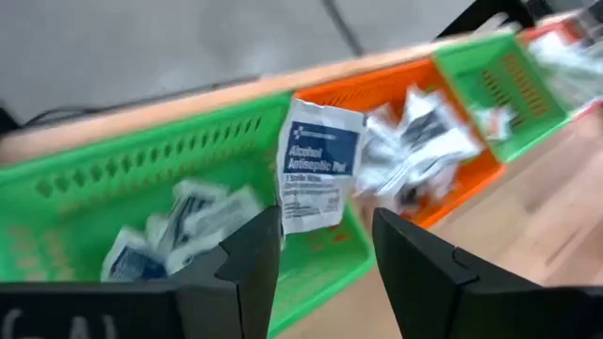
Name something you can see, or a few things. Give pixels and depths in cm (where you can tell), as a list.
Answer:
- alcohol antiseptic wipe packet [318, 165]
- green basket [112, 179]: 15.2 cm

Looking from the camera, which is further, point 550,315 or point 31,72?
point 31,72

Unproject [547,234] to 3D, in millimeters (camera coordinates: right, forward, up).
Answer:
(262, 323, -66)

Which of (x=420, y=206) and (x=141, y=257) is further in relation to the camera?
(x=420, y=206)

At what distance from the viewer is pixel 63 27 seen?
3.469 ft

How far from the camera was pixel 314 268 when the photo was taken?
190 mm

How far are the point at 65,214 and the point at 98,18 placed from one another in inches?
51.28

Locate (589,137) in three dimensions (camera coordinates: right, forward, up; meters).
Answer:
(0.409, 0.431, 0.049)

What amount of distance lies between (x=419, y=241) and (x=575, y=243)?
1.245ft

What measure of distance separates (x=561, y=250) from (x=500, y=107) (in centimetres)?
16.6

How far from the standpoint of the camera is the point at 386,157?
0.622ft

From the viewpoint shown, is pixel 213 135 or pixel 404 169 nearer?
pixel 213 135

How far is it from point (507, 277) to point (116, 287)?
0.224 ft

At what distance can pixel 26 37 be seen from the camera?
3.285 feet

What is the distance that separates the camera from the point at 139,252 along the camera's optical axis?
0.161 m

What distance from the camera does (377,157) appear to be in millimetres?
188

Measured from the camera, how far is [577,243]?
0.337 m

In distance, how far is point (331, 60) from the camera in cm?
148.8
